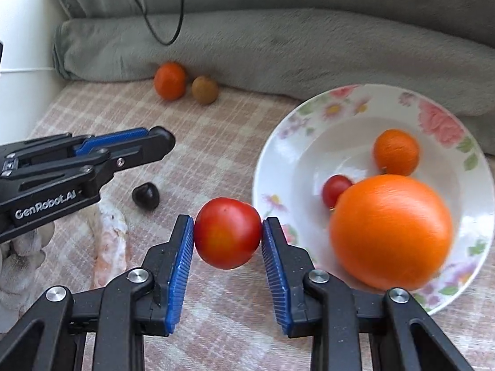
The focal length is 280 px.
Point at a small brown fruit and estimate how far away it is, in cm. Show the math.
Position in the image: (204, 89)
Edge pixels: (205, 76), (205, 104)
Span in the image = 104 − 76 = 28 px
True span ≈ 2.9 cm
Depth = focal length × true span / span in the image = 280 × 2.9 / 28 = 29.0 cm
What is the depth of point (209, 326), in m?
0.164
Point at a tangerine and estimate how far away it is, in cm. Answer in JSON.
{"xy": [389, 226], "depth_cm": 11.2}
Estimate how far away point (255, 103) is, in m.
0.270
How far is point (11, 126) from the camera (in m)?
0.374
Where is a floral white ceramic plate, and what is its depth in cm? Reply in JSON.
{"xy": [330, 133], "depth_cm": 20.4}
